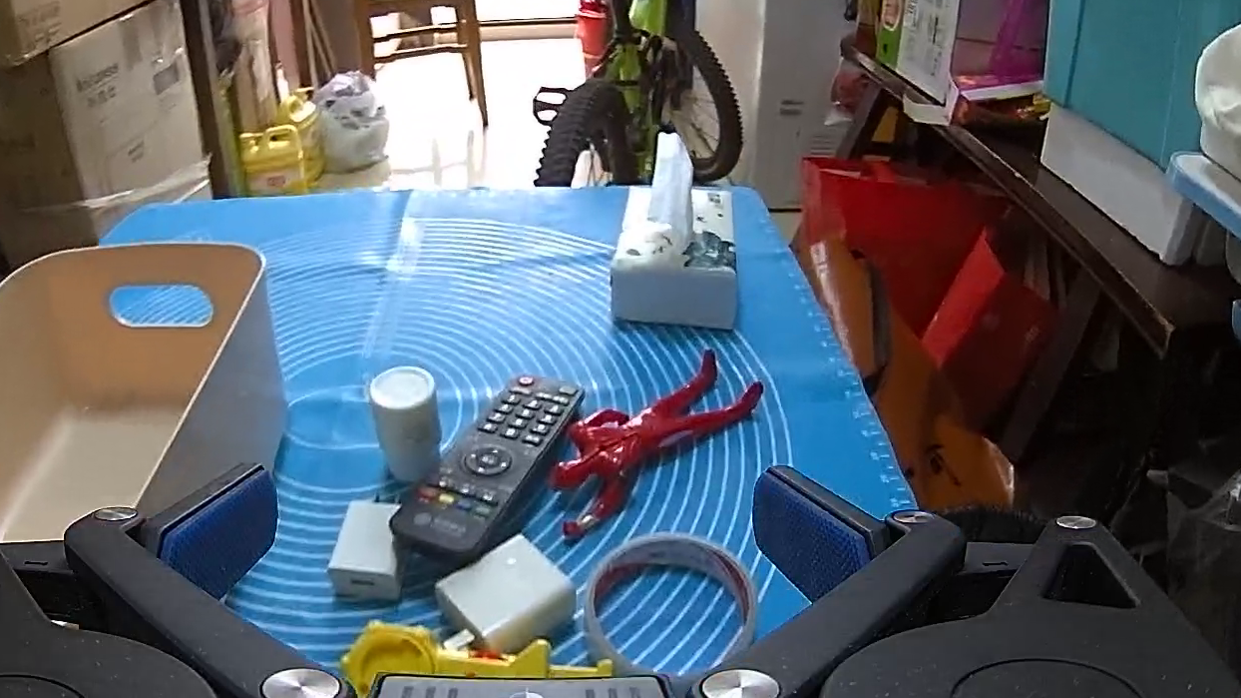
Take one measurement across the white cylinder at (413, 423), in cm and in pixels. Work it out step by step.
Physical size ≈ 3.6 cm
Edge pixels: (376, 433), (439, 417)
Size in pixels = √((439 - 376)² + (433 - 417)²) = 65 px
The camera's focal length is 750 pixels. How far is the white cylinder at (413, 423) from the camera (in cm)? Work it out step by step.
Distance = focal length × physical size / size in pixels = 750 × 3.6 / 65 = 41.5 cm
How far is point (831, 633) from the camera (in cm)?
6.6
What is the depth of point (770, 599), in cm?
34.2
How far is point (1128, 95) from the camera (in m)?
0.584
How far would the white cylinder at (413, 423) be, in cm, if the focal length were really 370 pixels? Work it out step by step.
Distance = focal length × physical size / size in pixels = 370 × 3.6 / 65 = 20.5 cm
